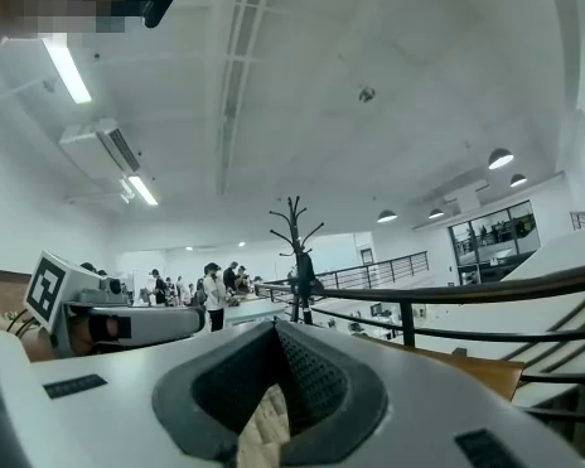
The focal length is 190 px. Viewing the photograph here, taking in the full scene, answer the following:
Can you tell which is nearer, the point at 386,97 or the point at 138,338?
the point at 138,338

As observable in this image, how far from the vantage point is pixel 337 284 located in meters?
5.748

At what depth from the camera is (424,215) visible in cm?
624.6

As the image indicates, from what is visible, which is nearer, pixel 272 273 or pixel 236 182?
pixel 236 182

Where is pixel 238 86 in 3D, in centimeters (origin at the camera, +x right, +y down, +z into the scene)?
(-63.5, -183.9, 194.6)

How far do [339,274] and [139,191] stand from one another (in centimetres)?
561.2

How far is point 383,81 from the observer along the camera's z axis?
2292 mm

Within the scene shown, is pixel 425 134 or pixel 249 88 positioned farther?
pixel 425 134

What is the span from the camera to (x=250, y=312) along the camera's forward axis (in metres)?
2.581

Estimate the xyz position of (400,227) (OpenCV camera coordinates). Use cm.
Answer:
(374.9, -20.6, 623.2)

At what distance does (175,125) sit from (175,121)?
0.076 m

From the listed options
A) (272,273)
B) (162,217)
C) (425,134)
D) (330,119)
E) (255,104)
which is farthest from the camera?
(272,273)

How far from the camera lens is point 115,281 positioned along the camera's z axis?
0.540ft

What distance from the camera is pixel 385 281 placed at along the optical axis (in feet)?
19.831

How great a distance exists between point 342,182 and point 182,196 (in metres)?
4.458

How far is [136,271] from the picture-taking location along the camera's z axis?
14.473ft

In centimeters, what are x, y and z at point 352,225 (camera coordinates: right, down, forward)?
(182.4, -26.3, 570.9)

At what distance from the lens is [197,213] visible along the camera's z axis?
15.107ft

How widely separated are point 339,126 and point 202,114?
2.398 metres

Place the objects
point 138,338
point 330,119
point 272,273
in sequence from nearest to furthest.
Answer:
1. point 138,338
2. point 330,119
3. point 272,273

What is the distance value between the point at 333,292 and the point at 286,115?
2730mm

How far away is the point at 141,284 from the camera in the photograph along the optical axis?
176.28 inches

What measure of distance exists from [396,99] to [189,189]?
186.78 inches
